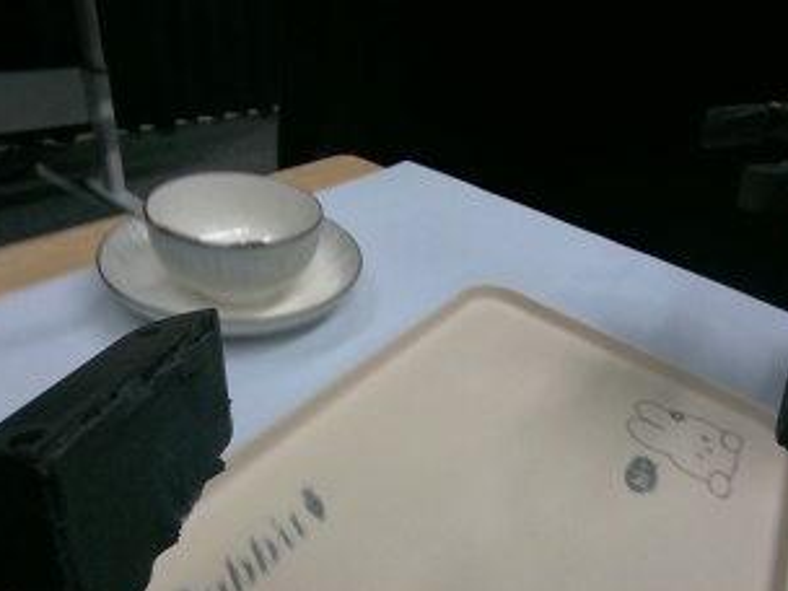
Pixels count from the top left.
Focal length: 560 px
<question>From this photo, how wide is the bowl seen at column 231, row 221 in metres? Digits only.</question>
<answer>0.101</answer>
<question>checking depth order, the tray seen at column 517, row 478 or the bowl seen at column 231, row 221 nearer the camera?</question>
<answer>tray</answer>
